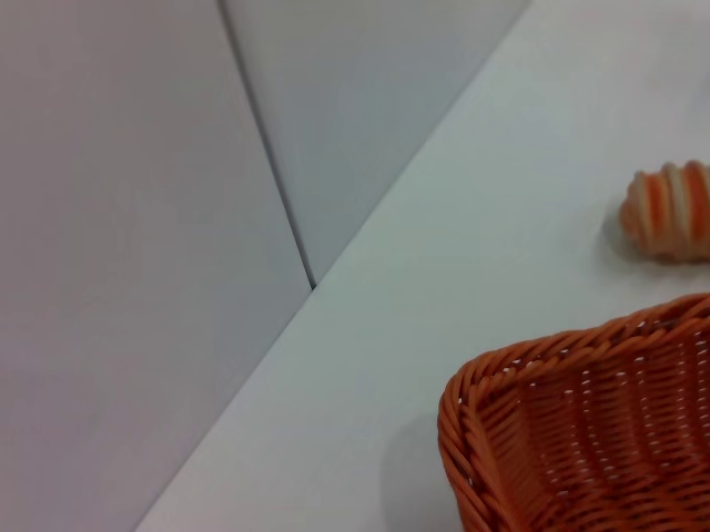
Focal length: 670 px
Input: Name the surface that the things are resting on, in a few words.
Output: A plain white tabletop
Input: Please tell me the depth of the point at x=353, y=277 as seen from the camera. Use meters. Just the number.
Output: 0.453
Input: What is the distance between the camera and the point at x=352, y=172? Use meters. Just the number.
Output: 0.431
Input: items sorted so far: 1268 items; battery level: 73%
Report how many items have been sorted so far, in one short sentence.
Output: So far, 1268 items have been sorted.
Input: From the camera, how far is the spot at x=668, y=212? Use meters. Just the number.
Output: 0.385
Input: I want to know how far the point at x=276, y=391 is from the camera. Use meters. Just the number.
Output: 0.407
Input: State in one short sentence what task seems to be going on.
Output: The robot may be about to put the orange and cream striped object into the basket.
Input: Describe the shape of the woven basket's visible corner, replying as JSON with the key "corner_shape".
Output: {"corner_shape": "rounded"}
